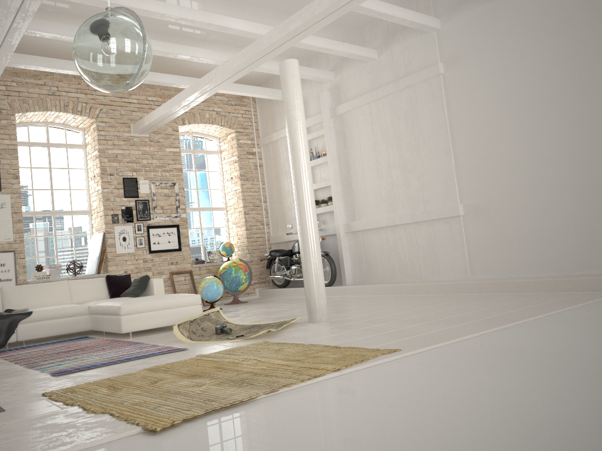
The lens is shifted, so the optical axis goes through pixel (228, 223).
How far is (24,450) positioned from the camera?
2396mm

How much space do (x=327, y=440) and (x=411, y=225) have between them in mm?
7148

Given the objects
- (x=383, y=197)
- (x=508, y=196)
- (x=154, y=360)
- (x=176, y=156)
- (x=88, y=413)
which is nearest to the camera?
(x=88, y=413)

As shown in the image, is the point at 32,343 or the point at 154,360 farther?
the point at 32,343

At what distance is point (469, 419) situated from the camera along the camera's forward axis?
7.42ft

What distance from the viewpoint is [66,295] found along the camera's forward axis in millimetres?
7753

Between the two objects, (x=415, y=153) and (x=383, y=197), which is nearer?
(x=415, y=153)

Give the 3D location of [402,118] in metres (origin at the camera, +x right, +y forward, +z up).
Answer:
(2.93, 8.84, 1.76)

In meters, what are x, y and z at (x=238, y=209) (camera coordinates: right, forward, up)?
(0.21, 11.64, 0.30)

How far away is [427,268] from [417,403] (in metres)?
6.40

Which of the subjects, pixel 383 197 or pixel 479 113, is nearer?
pixel 479 113

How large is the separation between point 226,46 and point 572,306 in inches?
275

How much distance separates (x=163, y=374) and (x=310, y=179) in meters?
3.15

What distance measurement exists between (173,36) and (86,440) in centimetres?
782

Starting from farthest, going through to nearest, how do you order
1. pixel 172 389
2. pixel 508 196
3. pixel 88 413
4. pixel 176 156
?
pixel 176 156 > pixel 508 196 > pixel 172 389 > pixel 88 413

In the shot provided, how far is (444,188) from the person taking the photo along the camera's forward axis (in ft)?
27.0

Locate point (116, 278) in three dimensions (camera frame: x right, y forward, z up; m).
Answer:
(-1.74, 8.15, -0.87)

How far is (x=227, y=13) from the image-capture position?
8.42 metres

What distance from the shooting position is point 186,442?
2.34m

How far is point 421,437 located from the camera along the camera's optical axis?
2.11 metres

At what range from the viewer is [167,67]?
10.4 m

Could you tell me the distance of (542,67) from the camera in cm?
701

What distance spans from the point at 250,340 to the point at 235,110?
7.54 metres
